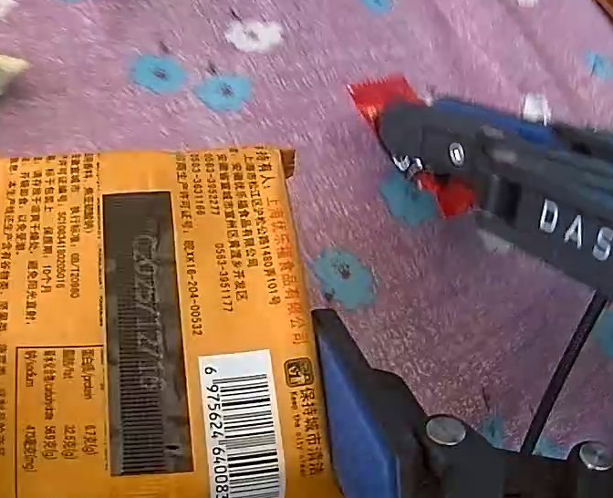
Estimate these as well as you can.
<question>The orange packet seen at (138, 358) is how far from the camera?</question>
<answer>3.8 inches.</answer>
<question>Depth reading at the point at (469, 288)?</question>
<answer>8.1 inches.</answer>
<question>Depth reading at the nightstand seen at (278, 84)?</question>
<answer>No nightstand in view, so I can't say.</answer>
